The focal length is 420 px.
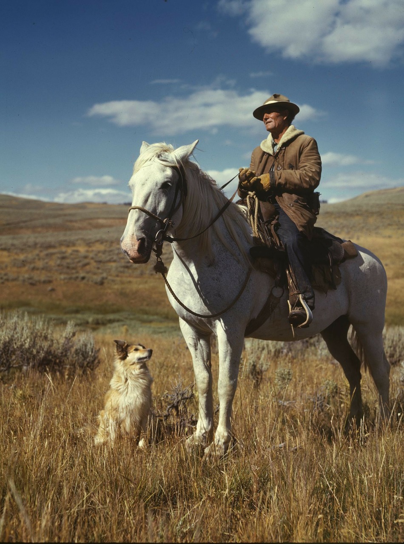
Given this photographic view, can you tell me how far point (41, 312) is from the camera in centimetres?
2448

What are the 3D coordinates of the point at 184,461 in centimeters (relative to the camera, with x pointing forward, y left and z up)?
(348, 14, -158)

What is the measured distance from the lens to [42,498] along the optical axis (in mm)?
2746

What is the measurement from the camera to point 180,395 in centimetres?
474

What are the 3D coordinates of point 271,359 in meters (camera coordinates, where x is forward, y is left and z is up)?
(9.35, -1.57, -1.97)

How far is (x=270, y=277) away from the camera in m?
4.19

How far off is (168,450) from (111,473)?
27.8 inches

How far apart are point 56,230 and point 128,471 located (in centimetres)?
6599

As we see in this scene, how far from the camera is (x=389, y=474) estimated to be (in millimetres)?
3270

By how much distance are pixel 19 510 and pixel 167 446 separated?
4.85ft

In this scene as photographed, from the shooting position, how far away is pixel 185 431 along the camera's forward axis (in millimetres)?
4328

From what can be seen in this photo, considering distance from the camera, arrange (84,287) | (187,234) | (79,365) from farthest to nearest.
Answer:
(84,287)
(79,365)
(187,234)

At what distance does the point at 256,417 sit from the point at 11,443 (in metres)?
2.46

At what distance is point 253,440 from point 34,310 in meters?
23.2

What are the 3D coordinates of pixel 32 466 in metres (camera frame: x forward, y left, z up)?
(3.09, 1.26, -1.44)

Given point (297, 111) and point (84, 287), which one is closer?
point (297, 111)

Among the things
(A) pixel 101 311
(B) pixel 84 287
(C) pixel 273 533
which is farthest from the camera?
(B) pixel 84 287

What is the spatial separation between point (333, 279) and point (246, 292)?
1.20 m

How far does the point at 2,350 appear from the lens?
287 inches

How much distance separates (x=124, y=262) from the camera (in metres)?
42.1

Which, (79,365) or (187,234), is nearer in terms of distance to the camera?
(187,234)

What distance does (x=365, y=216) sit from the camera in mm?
57219

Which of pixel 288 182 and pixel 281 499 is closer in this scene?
pixel 281 499
